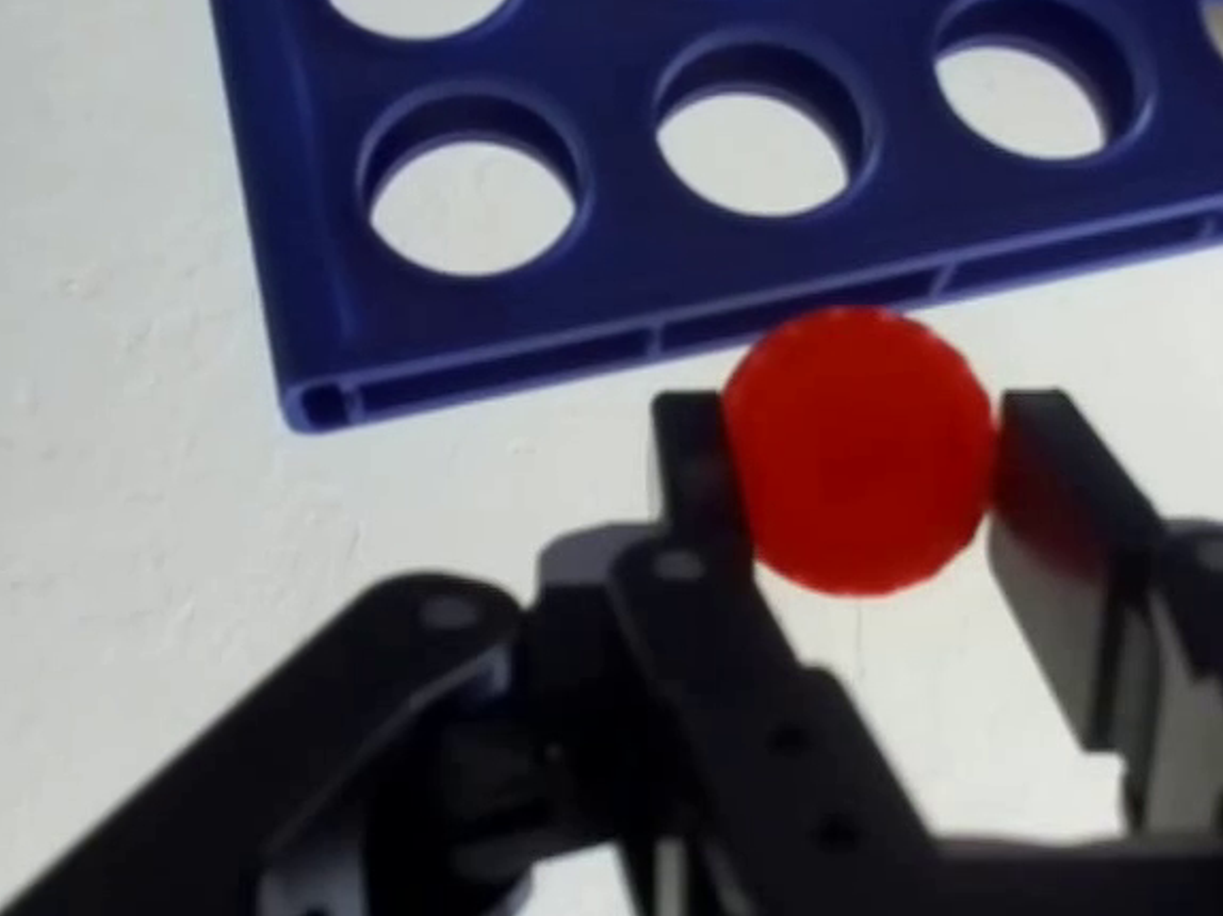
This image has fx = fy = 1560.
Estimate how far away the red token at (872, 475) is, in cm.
15.6
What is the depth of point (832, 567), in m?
0.157
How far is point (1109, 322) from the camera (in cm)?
56.0
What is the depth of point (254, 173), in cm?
17.8
